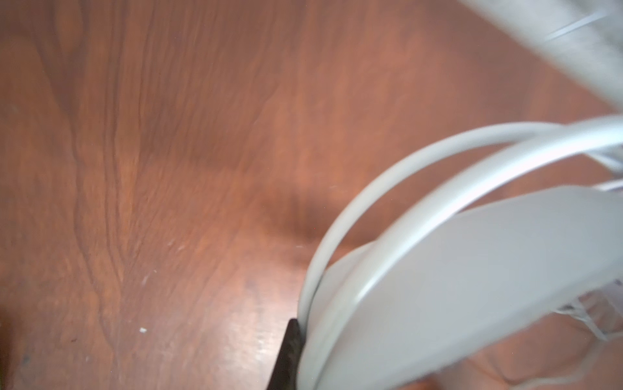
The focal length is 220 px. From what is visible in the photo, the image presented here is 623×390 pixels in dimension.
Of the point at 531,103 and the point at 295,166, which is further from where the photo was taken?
the point at 531,103

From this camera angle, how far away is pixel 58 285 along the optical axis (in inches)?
5.10

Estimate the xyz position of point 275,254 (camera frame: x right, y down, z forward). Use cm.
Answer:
(-2.4, 3.8, 16.7)

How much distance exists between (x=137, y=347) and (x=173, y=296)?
39 mm

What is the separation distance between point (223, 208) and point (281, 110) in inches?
2.98

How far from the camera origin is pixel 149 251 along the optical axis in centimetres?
14.2

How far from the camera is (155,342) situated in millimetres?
150

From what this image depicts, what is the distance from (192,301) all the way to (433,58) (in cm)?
26.3

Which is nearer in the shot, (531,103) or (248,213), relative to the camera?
(248,213)

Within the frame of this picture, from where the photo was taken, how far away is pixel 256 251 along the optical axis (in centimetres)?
16.2

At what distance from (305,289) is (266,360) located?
125 millimetres

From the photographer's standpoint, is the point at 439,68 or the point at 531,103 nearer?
the point at 439,68

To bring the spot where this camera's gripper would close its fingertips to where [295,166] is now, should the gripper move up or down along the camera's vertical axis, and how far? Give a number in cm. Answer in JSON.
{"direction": "up", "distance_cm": 7.5}

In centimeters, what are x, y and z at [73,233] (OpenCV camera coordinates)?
(-13.7, 1.7, 12.9)

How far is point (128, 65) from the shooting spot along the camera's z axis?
4.98 inches

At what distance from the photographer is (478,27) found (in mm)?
197

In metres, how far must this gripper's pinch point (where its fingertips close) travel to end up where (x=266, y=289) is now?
0.081

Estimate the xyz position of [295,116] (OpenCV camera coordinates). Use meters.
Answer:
(-0.008, -0.058, 0.158)

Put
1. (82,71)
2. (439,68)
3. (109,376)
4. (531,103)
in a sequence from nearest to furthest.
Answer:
(82,71) < (109,376) < (439,68) < (531,103)

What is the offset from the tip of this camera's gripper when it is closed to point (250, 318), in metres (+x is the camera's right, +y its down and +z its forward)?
(-0.042, 0.033, 0.073)

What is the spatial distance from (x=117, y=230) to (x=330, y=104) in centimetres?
16.2

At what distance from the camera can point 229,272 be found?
0.519ft

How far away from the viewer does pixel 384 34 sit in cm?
17.1

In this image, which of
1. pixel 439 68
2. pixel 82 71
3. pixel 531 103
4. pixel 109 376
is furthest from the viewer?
pixel 531 103

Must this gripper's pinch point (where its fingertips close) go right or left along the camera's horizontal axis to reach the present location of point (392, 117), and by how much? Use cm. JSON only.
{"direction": "right", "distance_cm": 7.2}

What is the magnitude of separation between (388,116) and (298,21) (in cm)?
9.4

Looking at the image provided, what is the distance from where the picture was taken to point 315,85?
160 mm
